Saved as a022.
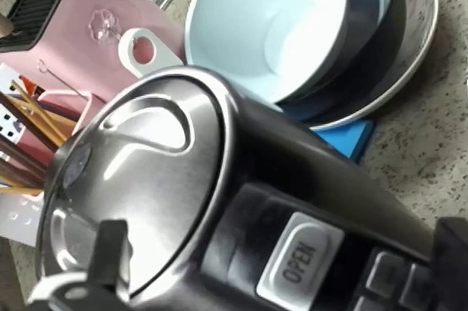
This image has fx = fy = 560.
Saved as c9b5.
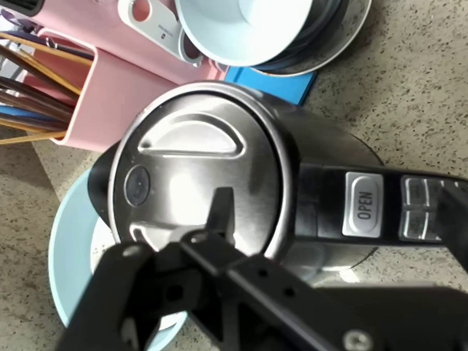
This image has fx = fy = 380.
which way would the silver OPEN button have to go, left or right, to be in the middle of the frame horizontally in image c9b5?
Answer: left
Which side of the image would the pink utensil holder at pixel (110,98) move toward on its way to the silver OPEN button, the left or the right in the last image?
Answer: right
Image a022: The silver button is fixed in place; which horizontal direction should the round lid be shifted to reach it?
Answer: right
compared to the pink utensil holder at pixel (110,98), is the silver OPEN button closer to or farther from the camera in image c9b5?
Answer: closer
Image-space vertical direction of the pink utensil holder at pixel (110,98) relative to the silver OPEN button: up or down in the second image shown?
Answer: up
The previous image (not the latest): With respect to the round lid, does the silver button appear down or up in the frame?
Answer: down
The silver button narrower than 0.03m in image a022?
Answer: yes
